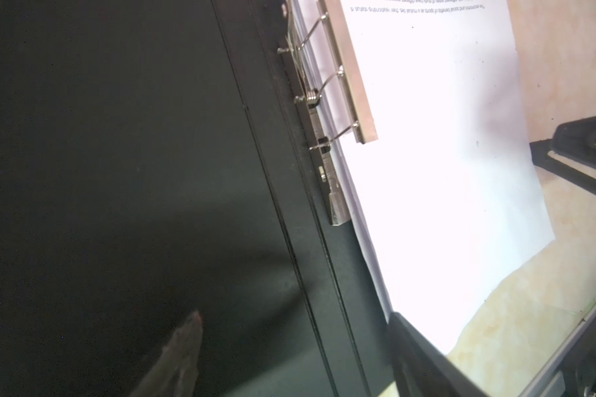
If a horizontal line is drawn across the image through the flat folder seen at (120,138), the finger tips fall below it.
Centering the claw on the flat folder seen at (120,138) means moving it 2.6 inches left and 2.7 inches up.
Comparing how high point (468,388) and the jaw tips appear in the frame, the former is lower.
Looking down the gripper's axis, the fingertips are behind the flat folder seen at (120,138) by 1.0 inches.
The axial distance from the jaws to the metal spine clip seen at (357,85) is 2.2 inches.
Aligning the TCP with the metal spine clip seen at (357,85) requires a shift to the right.
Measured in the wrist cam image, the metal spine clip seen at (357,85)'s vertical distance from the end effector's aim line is 3.3 inches up.
